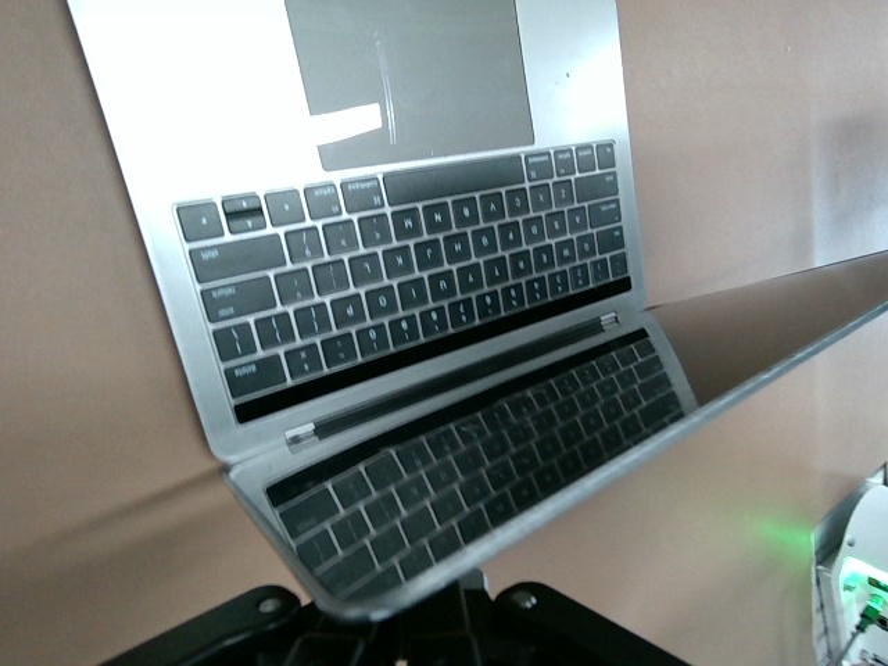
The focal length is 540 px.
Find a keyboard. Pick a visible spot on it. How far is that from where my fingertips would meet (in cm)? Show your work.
Where the fingertips would meet: pixel (414, 542), depth: about 16.4 cm
Keyboard: pixel (328, 278), depth: about 27.1 cm
Ahead = object depth - fingertip depth = 27.1 - 16.4 = 10.7 cm
Right of the fingertips: about -5.0 cm
Down from the fingertips: about -9.3 cm
Total distance = sqrt(ahead^2 + right^2 + down^2) = sqrt(10.7^2 + (-5.0)^2 + (-9.3)^2) = 15.0 cm
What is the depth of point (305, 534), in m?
0.213
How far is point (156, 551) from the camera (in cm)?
24.8
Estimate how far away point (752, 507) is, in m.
0.532
